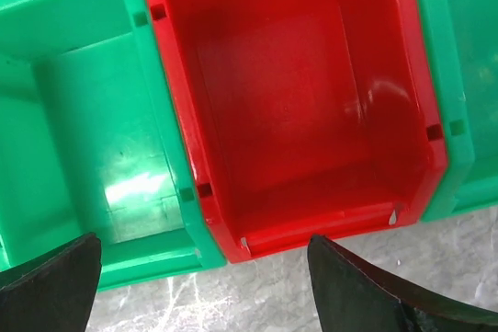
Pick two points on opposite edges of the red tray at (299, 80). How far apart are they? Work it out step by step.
Physical size ~ 11.9 cm
Edge pixels: (180, 121), (427, 67)
Size in the image = sqrt((427 - 180)**2 + (121 - 67)**2) = 253 px
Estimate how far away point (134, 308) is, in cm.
28.2
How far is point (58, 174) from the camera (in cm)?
26.6
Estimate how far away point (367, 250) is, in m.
0.257
